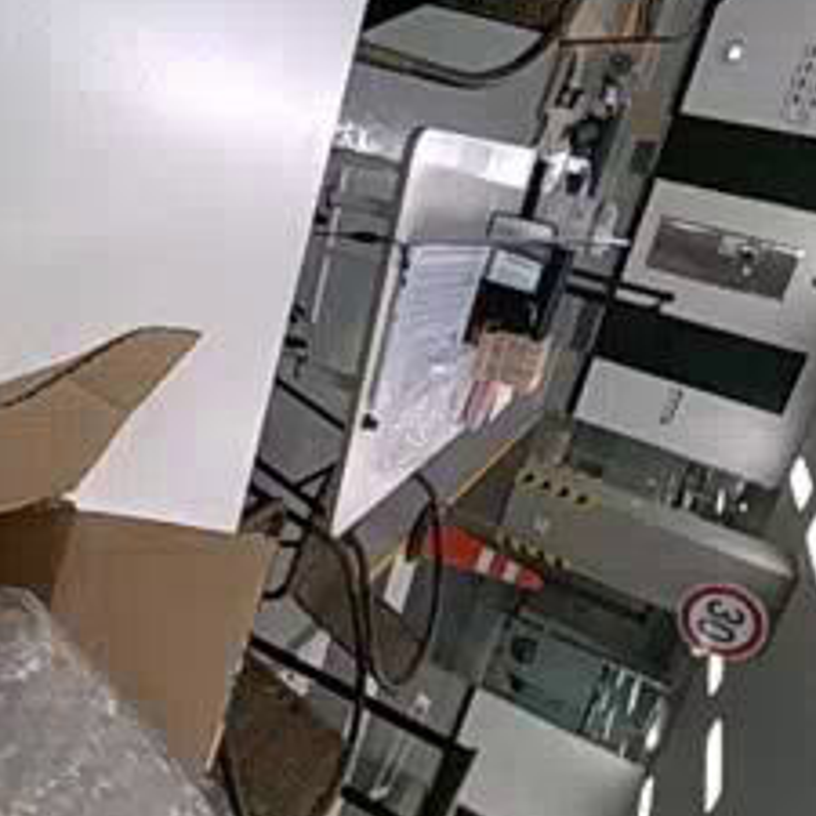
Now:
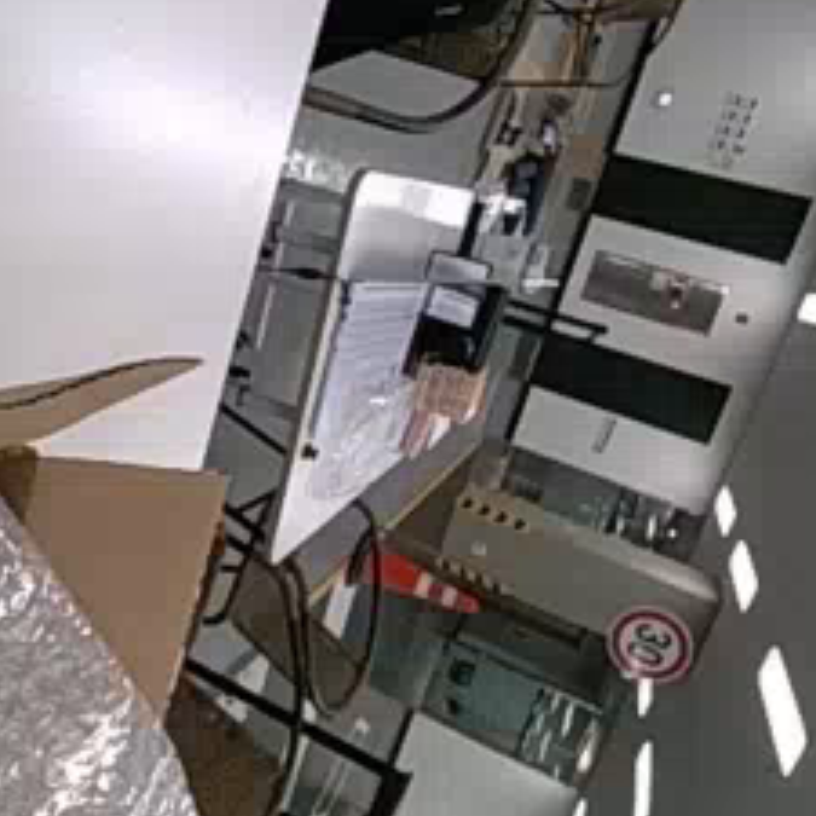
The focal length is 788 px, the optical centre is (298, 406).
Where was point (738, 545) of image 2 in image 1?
[814, 519]
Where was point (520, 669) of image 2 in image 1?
[584, 645]
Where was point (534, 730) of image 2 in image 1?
[599, 707]
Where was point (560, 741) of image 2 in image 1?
[626, 719]
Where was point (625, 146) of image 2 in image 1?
[692, 105]
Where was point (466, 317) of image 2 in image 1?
[529, 281]
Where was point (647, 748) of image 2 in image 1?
[717, 727]
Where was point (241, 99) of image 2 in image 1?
[294, 39]
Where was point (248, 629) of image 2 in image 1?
[308, 603]
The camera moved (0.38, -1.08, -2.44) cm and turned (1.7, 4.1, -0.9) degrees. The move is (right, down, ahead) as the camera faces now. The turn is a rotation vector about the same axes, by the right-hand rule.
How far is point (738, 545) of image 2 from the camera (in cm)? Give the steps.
In image 1: (814, 519)
Lens distortion: small
Without the rotation = (814, 519) rotated by (-1.7, -4.1, 0.9) degrees = (737, 545)
Shift in x = 737 - 738 = -1 px, too small to triangulate
Depth by eye ≈ 765.9 cm
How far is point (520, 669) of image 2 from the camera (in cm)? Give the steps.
In image 1: (584, 645)
Lens distortion: small
Without the rotation = (584, 645) rotated by (-1.7, -4.1, 0.9) degrees = (520, 669)
Shift in x = 520 - 520 = 0 px, too small to triangulate
Depth by eye ≈ 1109.0 cm
